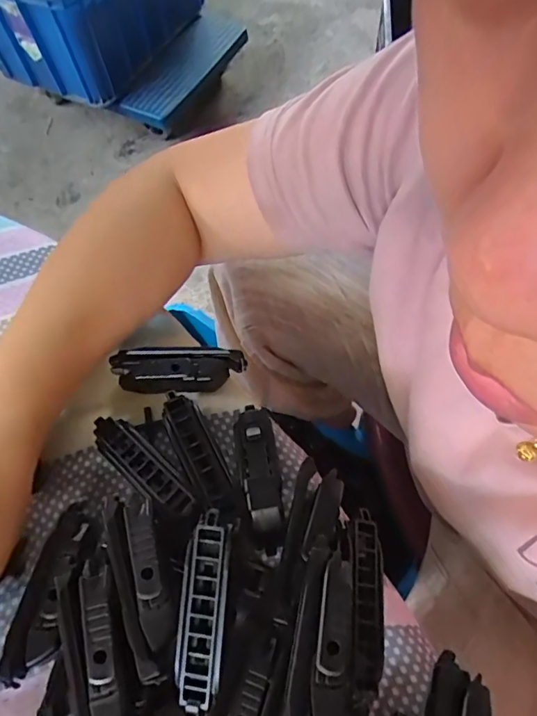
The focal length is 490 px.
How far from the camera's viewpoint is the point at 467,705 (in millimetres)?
212

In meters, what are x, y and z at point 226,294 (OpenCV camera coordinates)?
(-0.041, -0.062, 0.474)

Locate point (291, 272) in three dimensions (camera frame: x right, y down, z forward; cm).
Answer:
(2.0, -7.4, 42.4)

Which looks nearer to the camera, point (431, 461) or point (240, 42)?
point (431, 461)

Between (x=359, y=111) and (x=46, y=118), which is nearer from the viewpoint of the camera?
(x=359, y=111)

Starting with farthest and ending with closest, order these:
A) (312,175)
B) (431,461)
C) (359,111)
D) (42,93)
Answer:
1. (42,93)
2. (431,461)
3. (312,175)
4. (359,111)

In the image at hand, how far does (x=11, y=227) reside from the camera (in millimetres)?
370

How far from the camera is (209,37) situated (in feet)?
5.428

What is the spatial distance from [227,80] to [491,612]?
5.954 feet

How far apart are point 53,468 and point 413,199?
245 mm

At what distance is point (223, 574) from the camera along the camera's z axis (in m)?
0.209

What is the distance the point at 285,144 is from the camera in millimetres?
283

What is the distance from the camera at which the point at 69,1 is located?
1172mm

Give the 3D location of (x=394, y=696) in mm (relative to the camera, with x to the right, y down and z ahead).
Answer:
(59, 158, 228)

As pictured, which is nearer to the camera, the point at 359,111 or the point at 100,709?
the point at 100,709

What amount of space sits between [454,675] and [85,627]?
16.3 cm

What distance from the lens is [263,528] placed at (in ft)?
0.814

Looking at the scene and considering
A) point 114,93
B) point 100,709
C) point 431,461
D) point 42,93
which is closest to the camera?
point 100,709

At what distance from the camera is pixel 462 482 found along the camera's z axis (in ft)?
0.988

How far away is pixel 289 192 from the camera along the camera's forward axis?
11.38 inches

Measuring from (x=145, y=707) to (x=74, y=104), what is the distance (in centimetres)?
181.0

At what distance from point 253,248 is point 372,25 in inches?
85.93

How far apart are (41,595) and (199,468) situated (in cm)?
9.4
